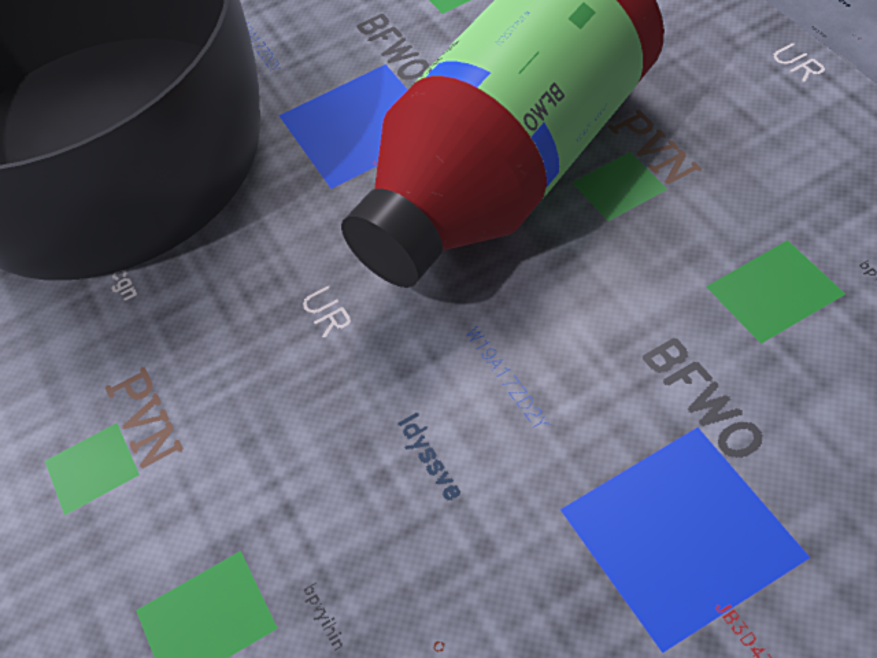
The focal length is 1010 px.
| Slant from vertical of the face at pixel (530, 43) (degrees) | 74° |
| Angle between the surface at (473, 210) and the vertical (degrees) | 14° |
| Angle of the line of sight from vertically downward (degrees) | 35° |
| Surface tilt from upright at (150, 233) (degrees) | 13° |
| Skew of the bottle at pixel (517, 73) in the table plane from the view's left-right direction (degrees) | 54° |
